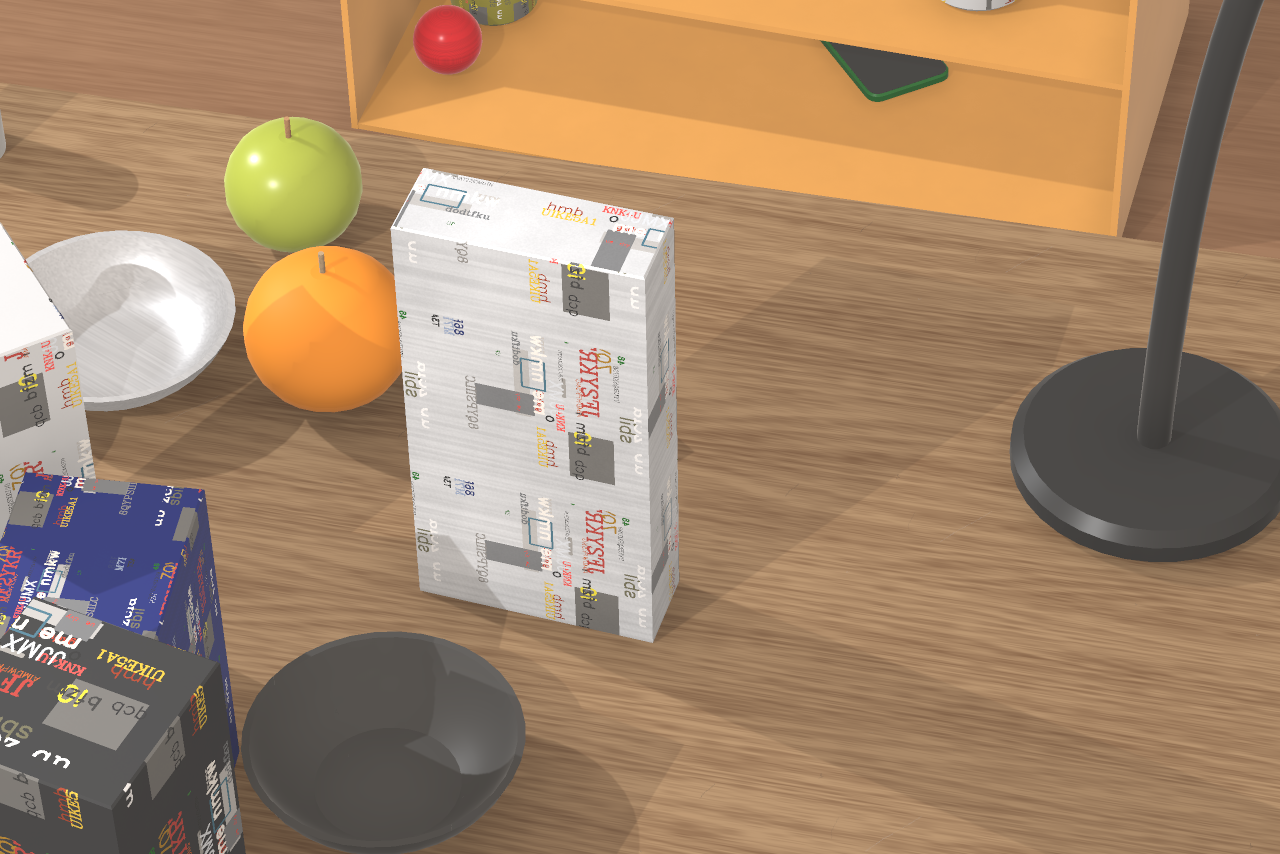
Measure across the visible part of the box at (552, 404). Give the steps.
Real size ≈ 10.4 cm
Opposite edges: (405, 407), (676, 403)
Size in the image = √((676 - 405)² + (407 - 403)²) = 271 px
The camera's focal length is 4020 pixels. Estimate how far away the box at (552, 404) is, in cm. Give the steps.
Distance from the camera = focal length · real size / size in the image = 4020 · 10.4 / 271 = 154.3 cm
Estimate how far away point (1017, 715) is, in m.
1.559
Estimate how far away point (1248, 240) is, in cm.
305.9
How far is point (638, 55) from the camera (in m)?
3.220
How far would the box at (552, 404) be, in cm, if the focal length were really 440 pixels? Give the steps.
Distance from the camera = focal length · real size / size in the image = 440 · 10.4 / 271 = 16.9 cm
